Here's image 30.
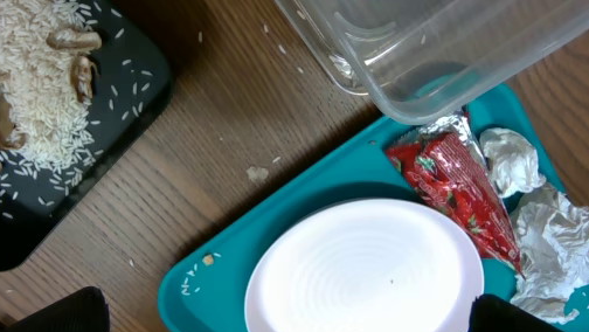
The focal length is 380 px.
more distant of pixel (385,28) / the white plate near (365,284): The white plate near (365,284).
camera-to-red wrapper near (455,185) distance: 9.8 in.
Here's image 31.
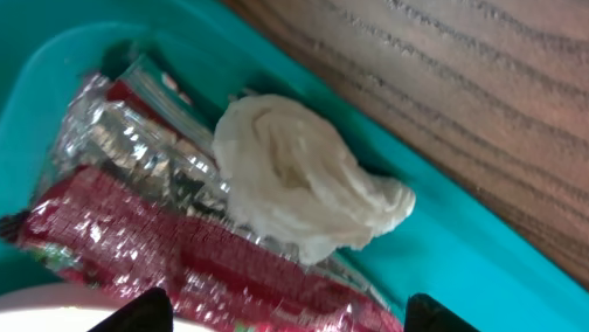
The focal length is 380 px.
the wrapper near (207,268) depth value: 3.8 in.
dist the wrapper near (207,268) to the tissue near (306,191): 1.3 in.
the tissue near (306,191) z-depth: 3.6 in.
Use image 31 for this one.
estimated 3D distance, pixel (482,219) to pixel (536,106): 1.5 in.
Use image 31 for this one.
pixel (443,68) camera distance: 4.3 in.
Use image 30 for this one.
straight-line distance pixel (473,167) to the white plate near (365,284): 4.9 in.
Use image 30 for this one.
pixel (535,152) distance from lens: 9.8 in.
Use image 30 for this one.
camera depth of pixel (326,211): 10.5 in.
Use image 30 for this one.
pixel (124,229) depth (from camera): 11.0 in.
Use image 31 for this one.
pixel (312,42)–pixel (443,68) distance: 1.5 in.
